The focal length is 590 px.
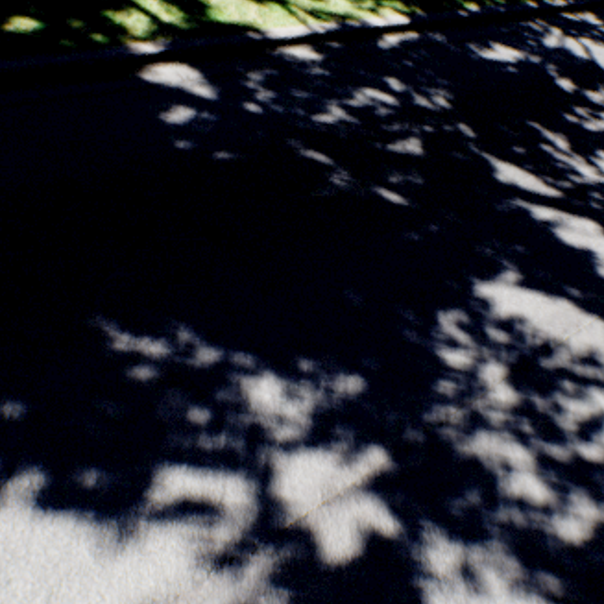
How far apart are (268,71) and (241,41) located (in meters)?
0.45

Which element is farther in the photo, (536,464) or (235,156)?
(235,156)

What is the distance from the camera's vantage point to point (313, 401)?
4148 millimetres

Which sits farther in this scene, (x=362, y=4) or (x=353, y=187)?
(x=362, y=4)

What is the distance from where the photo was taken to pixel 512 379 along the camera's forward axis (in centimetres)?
469

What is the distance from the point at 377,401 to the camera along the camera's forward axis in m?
4.28

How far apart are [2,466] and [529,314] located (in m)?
4.08

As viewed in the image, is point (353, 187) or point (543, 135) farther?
point (543, 135)

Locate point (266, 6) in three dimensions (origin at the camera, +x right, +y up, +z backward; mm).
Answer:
(-416, 3568, -6756)

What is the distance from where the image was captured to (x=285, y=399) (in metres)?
4.10

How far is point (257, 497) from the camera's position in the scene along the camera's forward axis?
12.2ft

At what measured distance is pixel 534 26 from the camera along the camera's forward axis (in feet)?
28.6

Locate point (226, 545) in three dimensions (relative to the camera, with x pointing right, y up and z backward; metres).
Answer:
(-0.41, -1.34, -3.52)

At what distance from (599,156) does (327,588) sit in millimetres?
5958

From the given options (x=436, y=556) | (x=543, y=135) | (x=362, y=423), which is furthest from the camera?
(x=543, y=135)

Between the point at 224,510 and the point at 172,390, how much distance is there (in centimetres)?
81

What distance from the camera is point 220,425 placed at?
12.8 feet

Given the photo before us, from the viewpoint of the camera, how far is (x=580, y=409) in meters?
4.70

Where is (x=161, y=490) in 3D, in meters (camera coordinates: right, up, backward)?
(-0.80, -1.06, -3.59)

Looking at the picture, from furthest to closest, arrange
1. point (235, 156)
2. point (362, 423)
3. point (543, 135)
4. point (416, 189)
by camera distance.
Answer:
point (543, 135), point (416, 189), point (235, 156), point (362, 423)

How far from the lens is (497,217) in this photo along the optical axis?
579cm

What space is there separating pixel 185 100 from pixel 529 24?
6.14 meters

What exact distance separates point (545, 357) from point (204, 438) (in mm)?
2867
